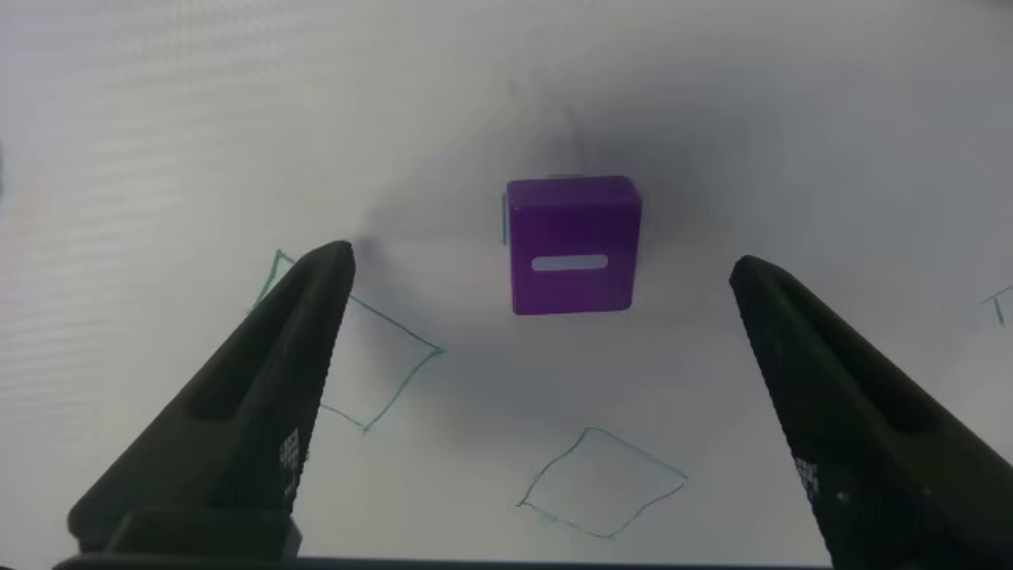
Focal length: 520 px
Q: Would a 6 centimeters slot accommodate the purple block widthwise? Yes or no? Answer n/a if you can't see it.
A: yes
